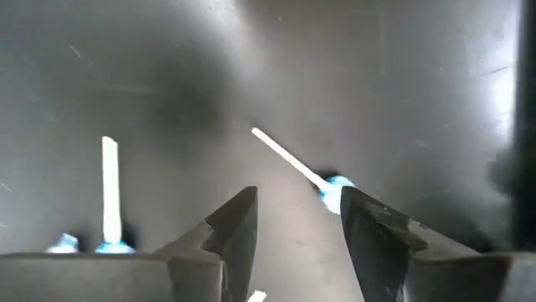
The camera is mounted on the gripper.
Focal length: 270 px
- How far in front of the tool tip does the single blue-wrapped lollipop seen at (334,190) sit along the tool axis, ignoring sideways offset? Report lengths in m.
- 0.049 m
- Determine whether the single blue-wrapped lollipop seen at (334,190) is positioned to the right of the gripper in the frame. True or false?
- True
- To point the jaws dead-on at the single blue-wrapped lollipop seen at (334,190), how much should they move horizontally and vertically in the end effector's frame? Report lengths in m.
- 0.027 m to the right; 0.022 m down
